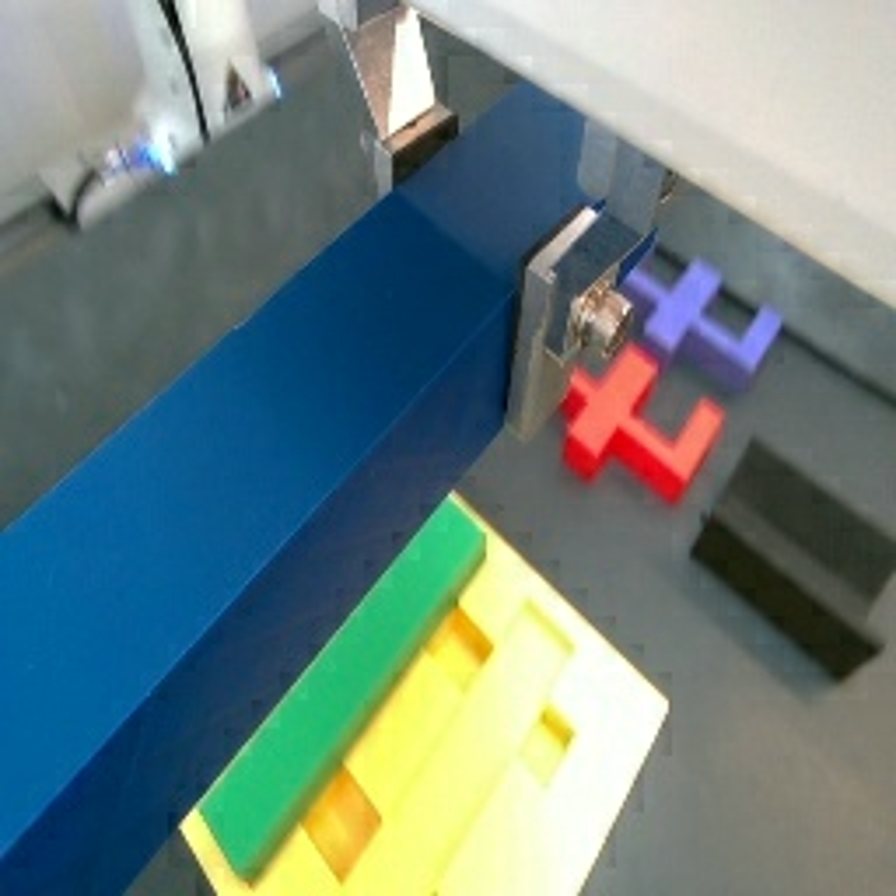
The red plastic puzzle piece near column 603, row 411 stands 1.2in high.
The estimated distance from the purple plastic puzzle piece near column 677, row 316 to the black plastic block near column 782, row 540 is 6.9in.
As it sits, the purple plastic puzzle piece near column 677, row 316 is 1.2in tall.
